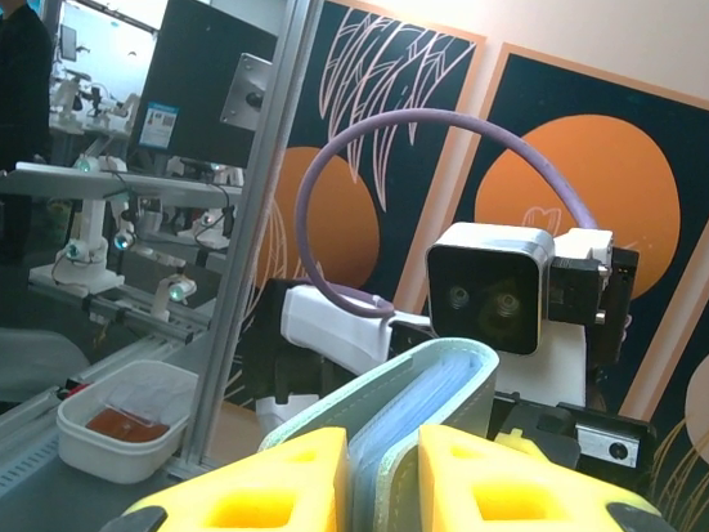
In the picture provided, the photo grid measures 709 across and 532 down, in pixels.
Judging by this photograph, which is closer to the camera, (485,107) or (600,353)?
(600,353)

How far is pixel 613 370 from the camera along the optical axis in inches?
26.99

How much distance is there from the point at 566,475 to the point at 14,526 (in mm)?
787

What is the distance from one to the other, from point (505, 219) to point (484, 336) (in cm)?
52.1

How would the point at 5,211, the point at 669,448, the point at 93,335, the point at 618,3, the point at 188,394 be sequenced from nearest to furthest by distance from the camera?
the point at 618,3 → the point at 669,448 → the point at 188,394 → the point at 93,335 → the point at 5,211

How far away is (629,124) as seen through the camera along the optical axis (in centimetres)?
62.1

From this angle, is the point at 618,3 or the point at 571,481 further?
the point at 618,3

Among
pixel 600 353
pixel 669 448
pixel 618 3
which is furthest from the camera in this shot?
pixel 669 448

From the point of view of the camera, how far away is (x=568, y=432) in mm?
172

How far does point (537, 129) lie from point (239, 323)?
0.498 m

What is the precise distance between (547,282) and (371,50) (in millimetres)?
575

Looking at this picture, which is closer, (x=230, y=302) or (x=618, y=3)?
(x=618, y=3)

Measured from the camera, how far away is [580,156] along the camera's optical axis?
25.22 inches

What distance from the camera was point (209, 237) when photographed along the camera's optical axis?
989 mm

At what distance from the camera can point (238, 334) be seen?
2.530 feet

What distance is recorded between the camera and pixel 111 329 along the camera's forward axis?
4.011 feet

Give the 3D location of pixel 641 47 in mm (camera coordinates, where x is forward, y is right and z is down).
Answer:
(601, 350, -266)

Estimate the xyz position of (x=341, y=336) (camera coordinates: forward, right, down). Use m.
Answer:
(0.409, -0.010, 0.057)

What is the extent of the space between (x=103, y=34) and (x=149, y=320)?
3.442 meters

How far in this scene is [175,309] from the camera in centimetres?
126.3

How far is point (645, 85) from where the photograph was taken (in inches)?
23.94

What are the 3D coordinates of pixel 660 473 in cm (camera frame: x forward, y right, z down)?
(70.0, 43.5, 29.4)

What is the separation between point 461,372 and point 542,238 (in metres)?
0.069
